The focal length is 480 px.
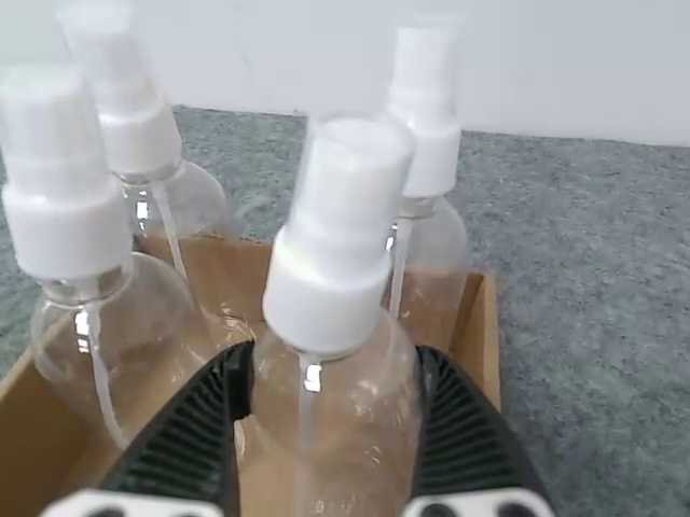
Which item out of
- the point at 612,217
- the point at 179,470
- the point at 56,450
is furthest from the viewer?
the point at 612,217

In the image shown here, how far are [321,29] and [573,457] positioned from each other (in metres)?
0.297

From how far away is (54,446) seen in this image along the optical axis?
0.588 feet

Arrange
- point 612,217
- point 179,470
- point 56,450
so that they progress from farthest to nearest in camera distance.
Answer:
point 612,217 > point 56,450 > point 179,470

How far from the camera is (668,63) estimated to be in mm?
315

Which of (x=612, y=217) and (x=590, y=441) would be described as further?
(x=612, y=217)

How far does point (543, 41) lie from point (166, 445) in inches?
12.94

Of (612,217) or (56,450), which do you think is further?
(612,217)

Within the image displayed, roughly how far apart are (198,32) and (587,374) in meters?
0.332

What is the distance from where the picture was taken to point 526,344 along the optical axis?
22.3cm

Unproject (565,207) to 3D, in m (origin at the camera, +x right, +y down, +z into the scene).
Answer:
(0.124, -0.031, 0.287)

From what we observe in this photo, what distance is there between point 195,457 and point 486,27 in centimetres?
31.8

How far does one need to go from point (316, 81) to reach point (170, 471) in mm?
326

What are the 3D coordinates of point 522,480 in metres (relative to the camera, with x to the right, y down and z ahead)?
(0.027, 0.036, 0.080)

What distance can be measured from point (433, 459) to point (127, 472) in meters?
0.052

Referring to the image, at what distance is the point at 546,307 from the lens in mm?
237

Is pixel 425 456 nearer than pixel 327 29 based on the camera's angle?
Yes

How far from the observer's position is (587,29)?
1.012ft

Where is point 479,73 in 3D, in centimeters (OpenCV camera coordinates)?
(8.6, -13.0, 33.9)

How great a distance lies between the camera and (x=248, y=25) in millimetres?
342

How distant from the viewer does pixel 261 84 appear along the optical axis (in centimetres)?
36.7

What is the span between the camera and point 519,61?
1.079 feet

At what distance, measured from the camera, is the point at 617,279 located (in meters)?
0.249
